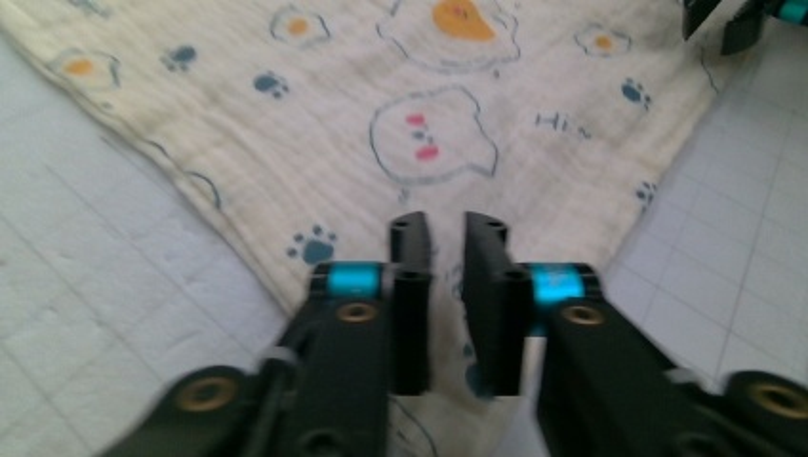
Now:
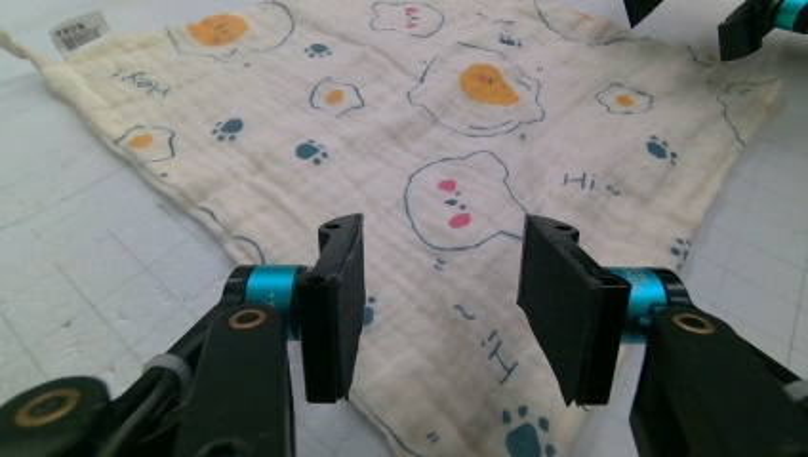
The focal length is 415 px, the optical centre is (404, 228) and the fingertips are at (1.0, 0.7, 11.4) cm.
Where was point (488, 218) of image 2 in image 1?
[457, 152]
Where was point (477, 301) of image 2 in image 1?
[442, 234]
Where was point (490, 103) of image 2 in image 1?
[464, 39]
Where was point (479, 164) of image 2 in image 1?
[449, 100]
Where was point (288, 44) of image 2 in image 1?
out of view
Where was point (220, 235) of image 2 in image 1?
[170, 171]
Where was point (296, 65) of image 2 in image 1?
out of view
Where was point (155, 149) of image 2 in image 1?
[95, 76]
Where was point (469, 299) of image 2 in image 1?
[434, 232]
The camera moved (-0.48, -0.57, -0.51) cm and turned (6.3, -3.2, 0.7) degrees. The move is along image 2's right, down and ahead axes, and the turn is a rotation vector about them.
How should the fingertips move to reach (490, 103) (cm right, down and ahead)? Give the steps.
In image 1: (464, 39)
Lens distortion: small
Without the rotation = (464, 39) rotated by (-6.3, 3.2, -0.7) degrees = (483, 89)
Parallax in y = 89 - 103 = -14 px
Pixels from centre = 89 - 228 = -139 px
Depth = (focal length × move down - pixels from centre × move ahead) / parallax = (415 × (-0.57) - (-139) × (-0.51)) / (-14) = (-236.55 - 70.89) / (-14) = -307.44 / (-14) = 22.0 cm
Right of the camera = (x - centre x) × depth / focal length = (490 - 404) × 22.0 / 415 = 4.6 cm
Down from the camera = (y - centre y) × depth / focal length = (103 - 228) × 22.0 / 415 = -6.6 cm
Offset = (right, down, depth) - fingertips = (4.6, -6.6, 22.0) - (1.0, 0.7, 11.4) = (3.6, -7.3, 10.6) cm
Would the fingertips close on that exact spot? no
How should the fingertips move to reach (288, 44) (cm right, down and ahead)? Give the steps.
In image 1: out of view, so can't triangulate
Depth ≈ 25.5 cm
Right of the camera = (x - centre x) × depth / focal length = (288 - 404) × 25.5 / 415 = -7.1 cm
Down from the camera = (y - centre y) × depth / focal length = (44 - 228) × 25.5 / 415 = -11.3 cm
Offset = (right, down, depth) - fingertips = (-7.1, -11.3, 25.5) - (1.0, 0.7, 11.4) = (-8.1, -12.0, 14.1) cm
Would the fingertips close on that exact spot? no
